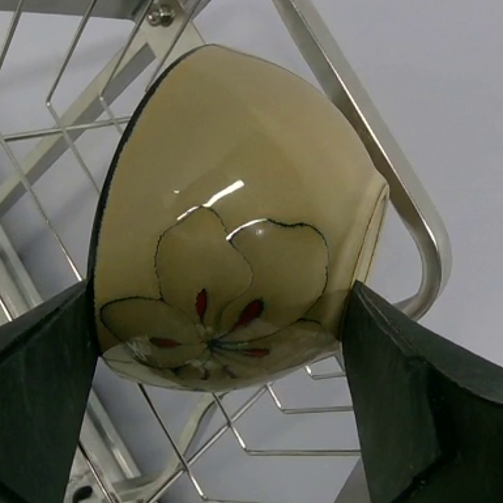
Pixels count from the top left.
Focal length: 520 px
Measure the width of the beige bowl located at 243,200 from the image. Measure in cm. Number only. 6.9
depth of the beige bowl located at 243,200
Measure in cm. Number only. 11.5
